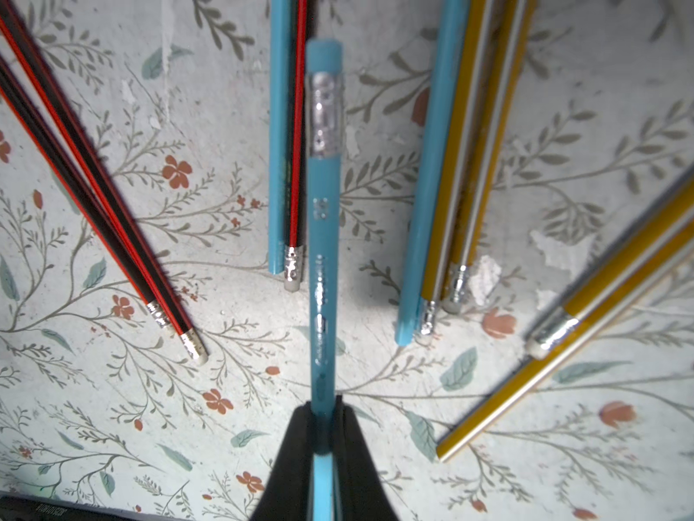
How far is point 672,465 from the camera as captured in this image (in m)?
0.126

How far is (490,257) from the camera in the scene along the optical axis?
11.0 cm

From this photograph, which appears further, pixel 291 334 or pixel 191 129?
pixel 291 334

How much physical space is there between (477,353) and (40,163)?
221mm

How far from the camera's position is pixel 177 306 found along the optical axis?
0.144m

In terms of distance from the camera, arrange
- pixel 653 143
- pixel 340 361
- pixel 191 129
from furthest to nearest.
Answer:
pixel 340 361
pixel 191 129
pixel 653 143

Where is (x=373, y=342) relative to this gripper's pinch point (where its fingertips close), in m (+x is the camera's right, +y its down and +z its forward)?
(0.018, -0.015, 0.037)

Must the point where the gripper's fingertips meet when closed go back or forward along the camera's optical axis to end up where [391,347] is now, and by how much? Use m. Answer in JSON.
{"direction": "forward", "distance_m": 0.036}

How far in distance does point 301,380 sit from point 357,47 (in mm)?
136

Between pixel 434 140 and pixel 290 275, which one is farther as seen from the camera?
pixel 290 275

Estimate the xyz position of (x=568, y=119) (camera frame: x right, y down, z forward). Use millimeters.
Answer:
(65, -39, 91)

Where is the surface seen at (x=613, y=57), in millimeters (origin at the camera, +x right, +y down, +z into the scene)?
(73, -52, 84)

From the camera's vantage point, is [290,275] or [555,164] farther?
[290,275]

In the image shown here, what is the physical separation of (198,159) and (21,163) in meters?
0.106

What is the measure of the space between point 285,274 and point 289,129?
5.4cm

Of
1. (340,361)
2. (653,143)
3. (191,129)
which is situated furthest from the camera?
(340,361)

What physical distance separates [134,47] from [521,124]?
0.141 metres

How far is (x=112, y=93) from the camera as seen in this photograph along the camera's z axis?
0.372 feet

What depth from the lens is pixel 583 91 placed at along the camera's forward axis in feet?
0.288

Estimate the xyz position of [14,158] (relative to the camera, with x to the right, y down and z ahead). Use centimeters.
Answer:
(-16.9, -4.8, 13.5)

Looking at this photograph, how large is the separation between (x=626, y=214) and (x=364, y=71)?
0.093m

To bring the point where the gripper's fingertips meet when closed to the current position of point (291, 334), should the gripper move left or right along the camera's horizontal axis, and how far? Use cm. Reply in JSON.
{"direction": "left", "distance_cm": 2.1}

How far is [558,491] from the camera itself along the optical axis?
5.60 inches

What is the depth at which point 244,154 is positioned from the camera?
0.113 meters

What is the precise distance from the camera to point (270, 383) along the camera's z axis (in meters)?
0.154

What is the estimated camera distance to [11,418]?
0.233 metres

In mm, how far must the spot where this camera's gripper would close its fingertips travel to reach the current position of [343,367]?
46
